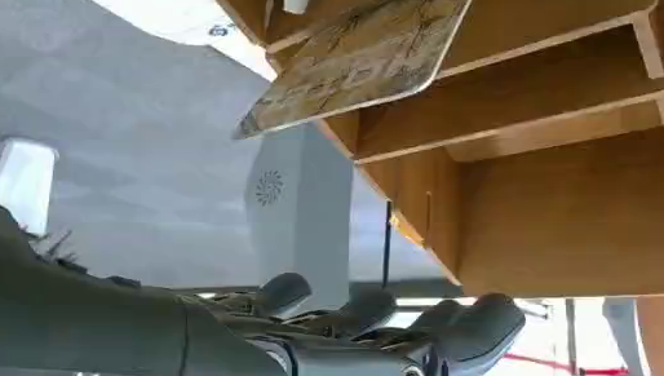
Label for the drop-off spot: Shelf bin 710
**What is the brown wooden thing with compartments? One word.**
Shelf

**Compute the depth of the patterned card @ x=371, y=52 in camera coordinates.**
5 inches

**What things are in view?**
A dark robot hand, a wooden shelf, a flat brown patterned card, a pale panel with a round vent pattern, a white object at the left and a grey floor.

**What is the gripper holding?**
Nothing that can be seen.

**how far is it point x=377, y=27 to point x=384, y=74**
1 inch

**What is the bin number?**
The bin number is 710.

